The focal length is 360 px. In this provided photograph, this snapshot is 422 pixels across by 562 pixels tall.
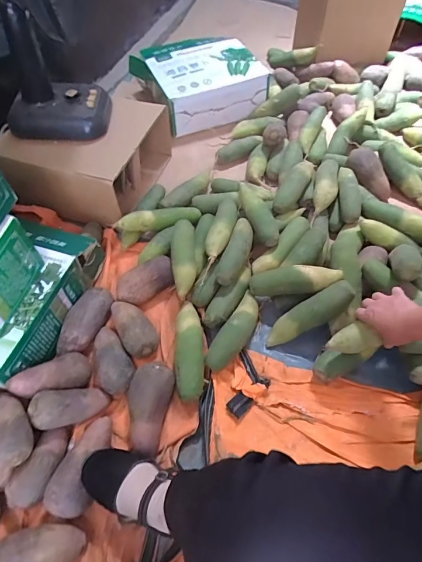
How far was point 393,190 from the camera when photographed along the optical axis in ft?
3.414

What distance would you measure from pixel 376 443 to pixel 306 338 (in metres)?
0.232

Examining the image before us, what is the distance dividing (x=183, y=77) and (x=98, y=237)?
2.130ft

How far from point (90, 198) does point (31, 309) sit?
0.355m

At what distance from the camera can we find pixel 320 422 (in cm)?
68.8

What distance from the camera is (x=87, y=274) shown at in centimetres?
86.8

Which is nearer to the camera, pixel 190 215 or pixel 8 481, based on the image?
pixel 8 481

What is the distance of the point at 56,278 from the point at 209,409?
39.9 cm

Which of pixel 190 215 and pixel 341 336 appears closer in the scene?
pixel 341 336

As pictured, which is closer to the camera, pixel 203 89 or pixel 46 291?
pixel 46 291

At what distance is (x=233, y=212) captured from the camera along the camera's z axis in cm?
94.3

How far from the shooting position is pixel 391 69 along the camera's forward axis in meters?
1.341

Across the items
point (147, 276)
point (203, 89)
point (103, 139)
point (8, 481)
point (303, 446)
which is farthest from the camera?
point (203, 89)

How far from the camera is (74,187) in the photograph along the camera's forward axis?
901 mm

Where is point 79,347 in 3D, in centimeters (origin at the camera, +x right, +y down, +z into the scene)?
(-27.8, 14.1, 75.7)

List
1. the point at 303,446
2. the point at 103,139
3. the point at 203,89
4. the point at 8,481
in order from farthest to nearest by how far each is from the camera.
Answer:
1. the point at 203,89
2. the point at 103,139
3. the point at 303,446
4. the point at 8,481

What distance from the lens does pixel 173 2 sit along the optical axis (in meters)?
2.160

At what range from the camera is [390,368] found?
74.3 cm

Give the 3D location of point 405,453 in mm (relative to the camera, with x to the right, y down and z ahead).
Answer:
(358, 316, 659)

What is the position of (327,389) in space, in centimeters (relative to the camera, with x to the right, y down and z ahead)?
(23.5, 21.8, 72.2)

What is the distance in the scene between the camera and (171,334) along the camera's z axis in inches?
30.91

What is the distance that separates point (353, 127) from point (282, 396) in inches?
34.42

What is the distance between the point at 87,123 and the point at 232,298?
59.3 cm
